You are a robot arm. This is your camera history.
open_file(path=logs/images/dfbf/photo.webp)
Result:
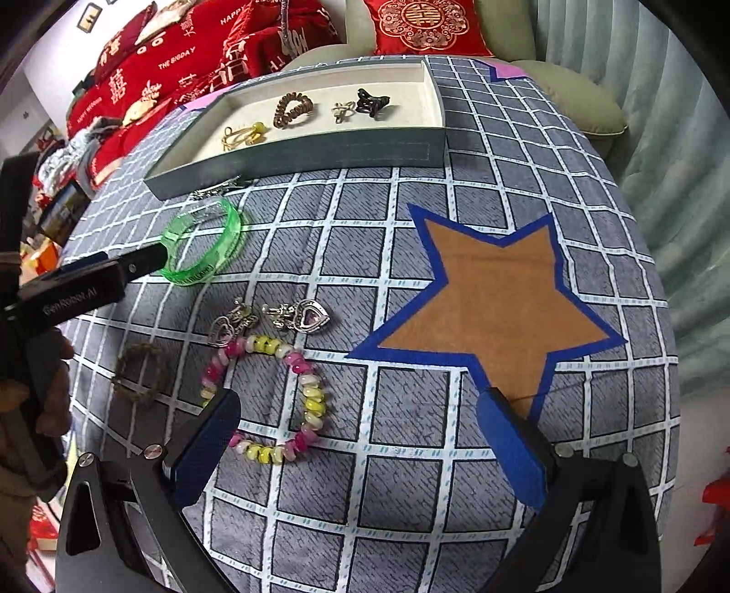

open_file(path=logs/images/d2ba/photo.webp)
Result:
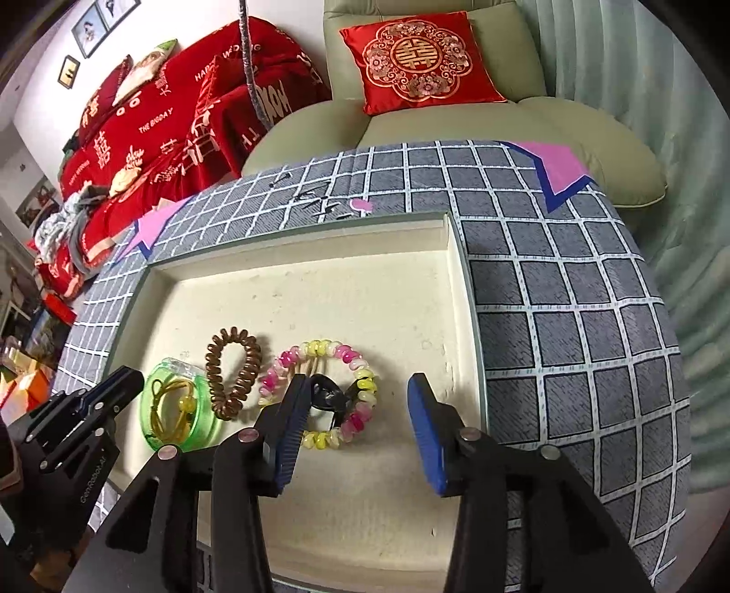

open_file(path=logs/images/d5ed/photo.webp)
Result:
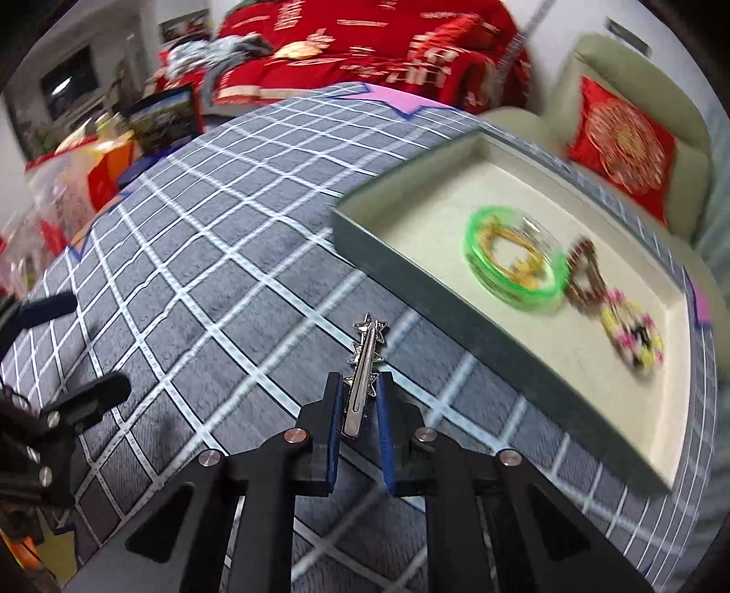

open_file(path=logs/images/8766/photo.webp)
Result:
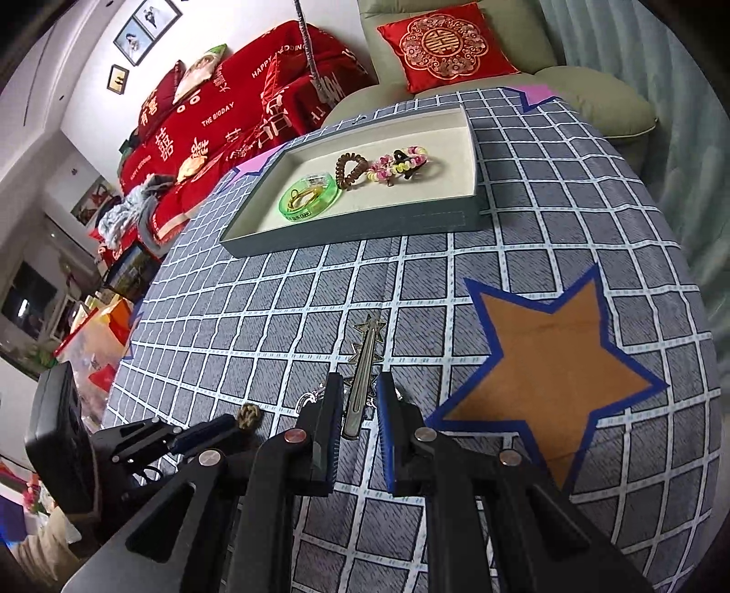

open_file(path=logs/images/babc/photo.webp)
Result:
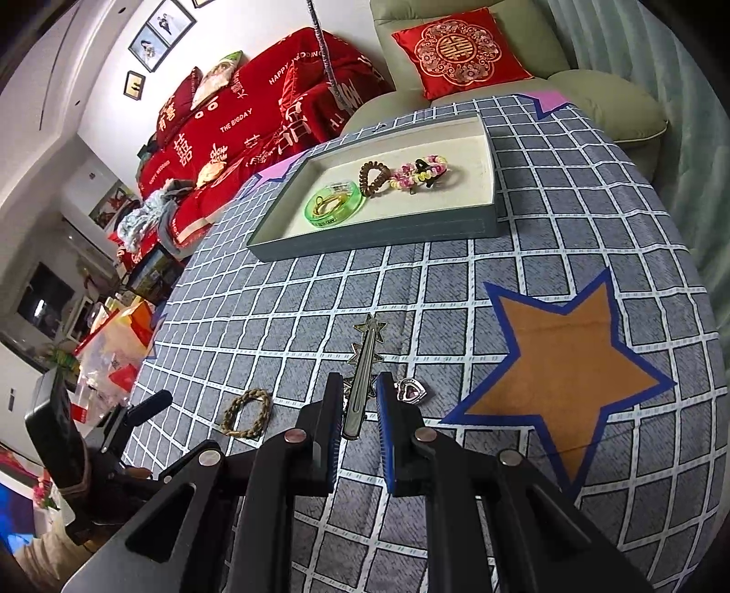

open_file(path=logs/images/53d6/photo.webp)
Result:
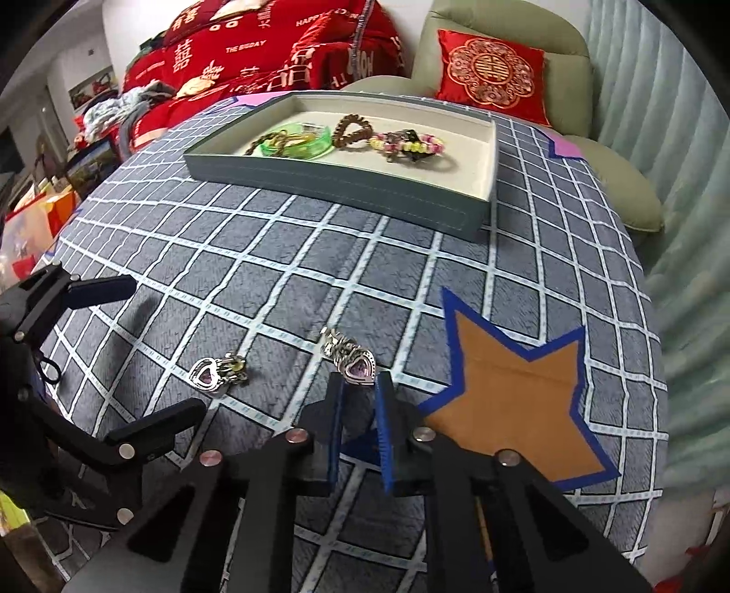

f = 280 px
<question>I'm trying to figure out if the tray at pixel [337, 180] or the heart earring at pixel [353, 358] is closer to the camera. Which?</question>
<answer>The heart earring</answer>
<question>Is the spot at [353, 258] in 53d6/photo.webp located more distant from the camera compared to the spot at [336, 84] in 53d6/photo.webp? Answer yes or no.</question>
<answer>No</answer>
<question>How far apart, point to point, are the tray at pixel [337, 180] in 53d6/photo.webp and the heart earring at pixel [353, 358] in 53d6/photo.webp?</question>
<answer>126 mm</answer>
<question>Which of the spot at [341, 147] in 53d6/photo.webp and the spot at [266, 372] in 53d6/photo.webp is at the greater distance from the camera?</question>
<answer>The spot at [341, 147] in 53d6/photo.webp</answer>
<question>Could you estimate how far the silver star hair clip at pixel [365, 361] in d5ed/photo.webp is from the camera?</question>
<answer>131 mm</answer>
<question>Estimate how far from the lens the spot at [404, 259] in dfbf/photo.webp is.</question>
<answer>155 mm</answer>
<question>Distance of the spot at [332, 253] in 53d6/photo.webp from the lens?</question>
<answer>174 mm</answer>
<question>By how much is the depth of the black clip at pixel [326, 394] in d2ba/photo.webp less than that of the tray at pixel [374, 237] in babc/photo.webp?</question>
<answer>119 mm</answer>
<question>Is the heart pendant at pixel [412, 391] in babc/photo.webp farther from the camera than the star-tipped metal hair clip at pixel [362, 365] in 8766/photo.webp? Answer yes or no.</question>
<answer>Yes</answer>
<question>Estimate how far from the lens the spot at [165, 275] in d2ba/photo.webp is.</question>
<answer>245 mm</answer>
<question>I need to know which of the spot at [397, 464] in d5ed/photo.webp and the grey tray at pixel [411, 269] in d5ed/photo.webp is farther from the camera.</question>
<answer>The grey tray at pixel [411, 269] in d5ed/photo.webp</answer>
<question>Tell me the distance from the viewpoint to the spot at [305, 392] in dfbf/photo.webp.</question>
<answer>126 mm</answer>
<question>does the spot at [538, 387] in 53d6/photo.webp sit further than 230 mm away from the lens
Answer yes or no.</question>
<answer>No</answer>
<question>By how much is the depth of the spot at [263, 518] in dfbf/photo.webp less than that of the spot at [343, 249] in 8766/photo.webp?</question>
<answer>148 mm</answer>
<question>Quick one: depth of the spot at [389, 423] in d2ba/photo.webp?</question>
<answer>141 mm</answer>
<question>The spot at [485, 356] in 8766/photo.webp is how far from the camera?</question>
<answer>155 mm</answer>
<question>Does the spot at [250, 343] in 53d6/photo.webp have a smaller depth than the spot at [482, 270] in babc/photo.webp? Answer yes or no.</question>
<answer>Yes</answer>
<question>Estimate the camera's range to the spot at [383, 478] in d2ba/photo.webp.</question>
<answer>127 mm</answer>
